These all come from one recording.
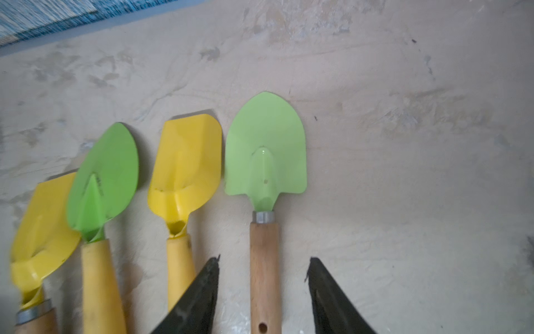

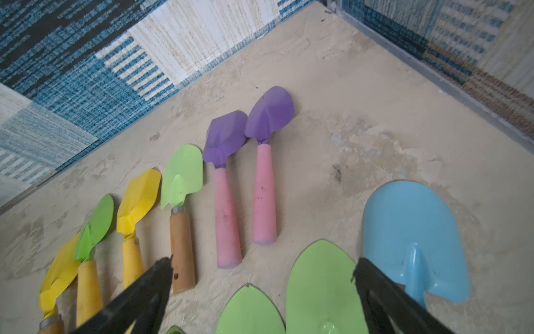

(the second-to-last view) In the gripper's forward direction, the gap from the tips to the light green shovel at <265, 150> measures 0.085 metres.
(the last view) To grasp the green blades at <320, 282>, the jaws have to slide right.
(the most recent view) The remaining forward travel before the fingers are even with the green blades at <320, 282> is 0.048 metres.
